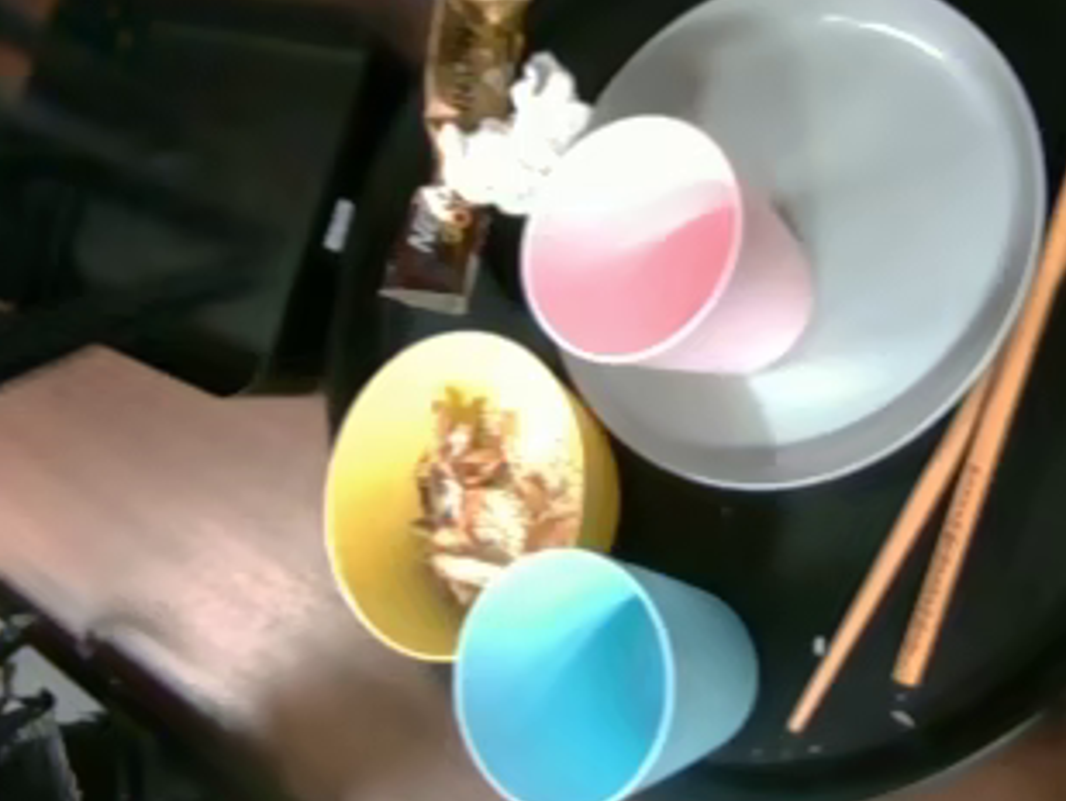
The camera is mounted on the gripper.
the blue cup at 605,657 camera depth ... 386 millimeters.
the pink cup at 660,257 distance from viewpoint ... 371 millimeters.
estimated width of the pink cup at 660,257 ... 88 millimeters.
